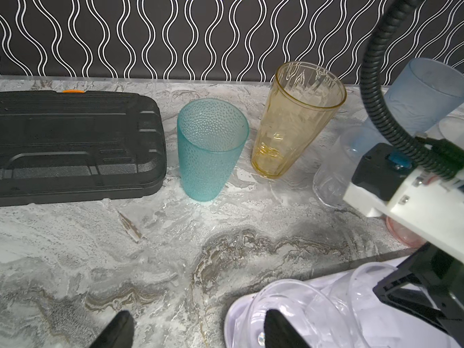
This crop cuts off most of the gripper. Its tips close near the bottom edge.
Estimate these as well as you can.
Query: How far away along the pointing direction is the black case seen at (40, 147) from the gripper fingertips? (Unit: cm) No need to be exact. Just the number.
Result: 20
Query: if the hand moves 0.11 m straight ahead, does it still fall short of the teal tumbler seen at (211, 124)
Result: yes
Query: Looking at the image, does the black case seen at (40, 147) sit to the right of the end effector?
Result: no
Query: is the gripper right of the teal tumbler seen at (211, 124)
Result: no
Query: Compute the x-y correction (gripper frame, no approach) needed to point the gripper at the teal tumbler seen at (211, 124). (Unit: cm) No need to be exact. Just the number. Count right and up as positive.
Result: 1, 3
